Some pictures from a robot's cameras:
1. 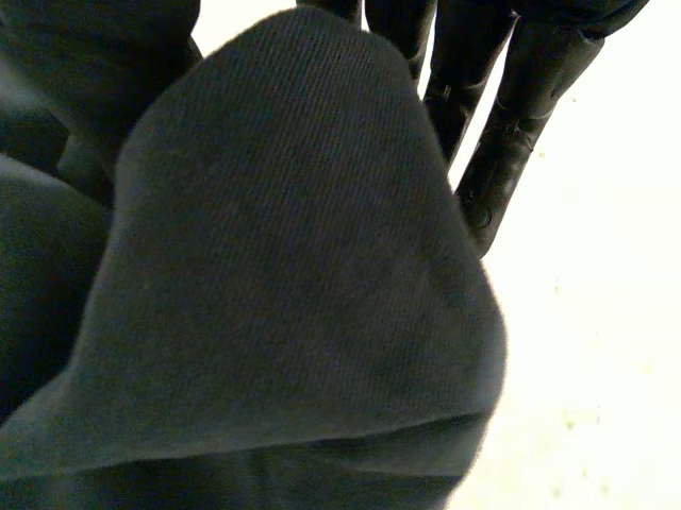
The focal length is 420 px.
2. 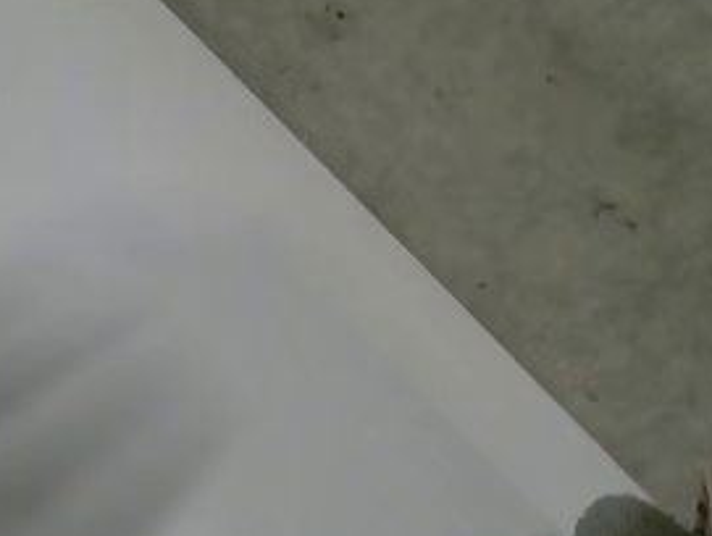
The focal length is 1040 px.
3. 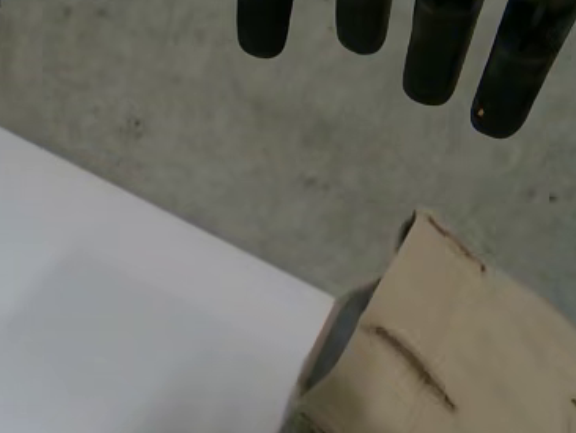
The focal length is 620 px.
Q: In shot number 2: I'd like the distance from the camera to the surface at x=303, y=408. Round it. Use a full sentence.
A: From where the picture was taken, the surface at x=303, y=408 is about 41 centimetres away.
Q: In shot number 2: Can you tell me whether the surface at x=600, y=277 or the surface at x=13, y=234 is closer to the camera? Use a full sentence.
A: Looking at the surface at x=600, y=277 and the surface at x=13, y=234, the camera sits closer to the surface at x=13, y=234.
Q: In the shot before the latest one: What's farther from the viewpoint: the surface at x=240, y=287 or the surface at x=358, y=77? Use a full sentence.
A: Between the surface at x=240, y=287 and the surface at x=358, y=77, the more distant from the lens is the surface at x=358, y=77.
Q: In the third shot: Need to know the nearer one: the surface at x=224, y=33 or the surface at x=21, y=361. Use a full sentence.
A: In the comparison between the surface at x=224, y=33 and the surface at x=21, y=361, the closer to the camera is the surface at x=21, y=361.
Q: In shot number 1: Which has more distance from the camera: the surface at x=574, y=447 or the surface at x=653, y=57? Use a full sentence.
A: Given the surface at x=653, y=57 and the surface at x=574, y=447, the farther one from the lens is the surface at x=653, y=57.
